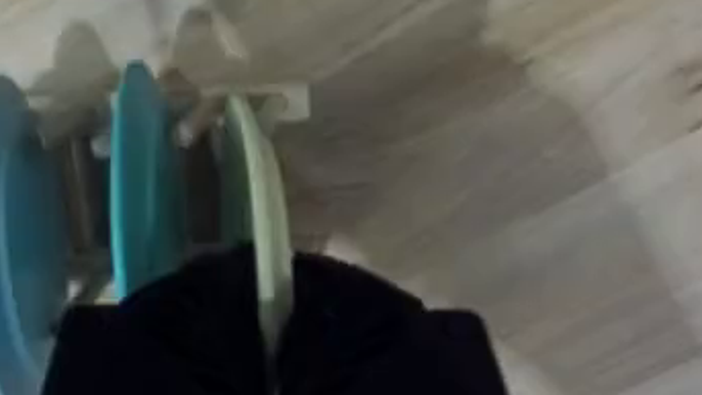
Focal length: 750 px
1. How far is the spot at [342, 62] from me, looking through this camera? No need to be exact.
It's about 30 centimeters away.
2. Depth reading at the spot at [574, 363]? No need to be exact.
The spot at [574, 363] sits about 33 centimeters away.
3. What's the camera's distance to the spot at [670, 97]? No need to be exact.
Around 30 centimeters.
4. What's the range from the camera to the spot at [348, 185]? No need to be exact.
The spot at [348, 185] sits about 31 centimeters away.
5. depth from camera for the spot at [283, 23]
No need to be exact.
I'd say 29 centimeters.
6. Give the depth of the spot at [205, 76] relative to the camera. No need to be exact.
About 30 centimeters from the camera.
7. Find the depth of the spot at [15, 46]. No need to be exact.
Depth: 29 centimeters.
